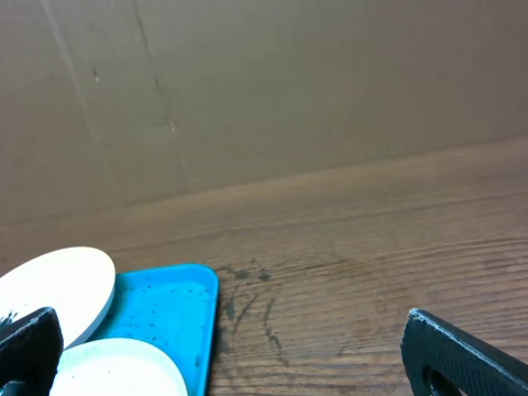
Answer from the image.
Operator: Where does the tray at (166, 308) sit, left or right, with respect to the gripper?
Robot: left
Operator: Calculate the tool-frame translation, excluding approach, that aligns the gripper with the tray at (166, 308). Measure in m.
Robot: 0.069 to the left, then 0.195 down
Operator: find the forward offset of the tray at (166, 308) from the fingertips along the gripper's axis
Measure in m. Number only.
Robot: 0.223
